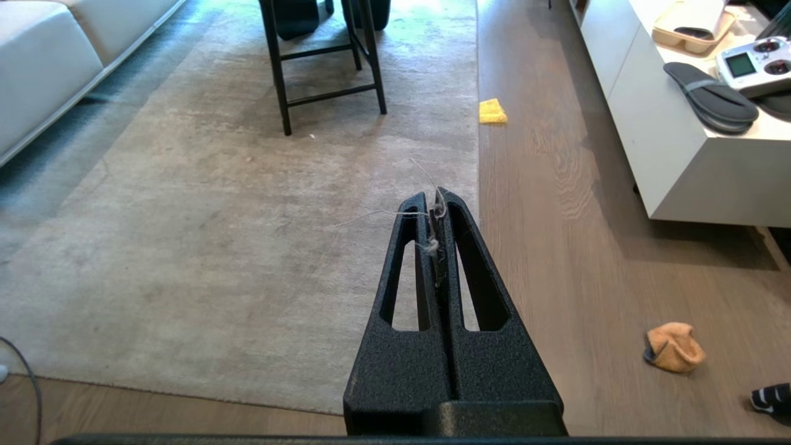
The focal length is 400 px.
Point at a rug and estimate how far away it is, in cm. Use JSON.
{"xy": [188, 291], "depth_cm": 116.1}
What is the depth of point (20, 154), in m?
1.568
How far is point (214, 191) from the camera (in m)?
1.409
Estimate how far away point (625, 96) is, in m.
1.351
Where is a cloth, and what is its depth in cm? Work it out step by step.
Pixel: (674, 354)
Edge pixels: (673, 371), (678, 323)
Size in pixels = √((678 − 673)² + (371 − 323)²) = 48 px
True size ≈ 11.9 cm
Distance from the camera = focal length × true size / size in pixels = 400 × 11.9 / 48 = 99.2 cm
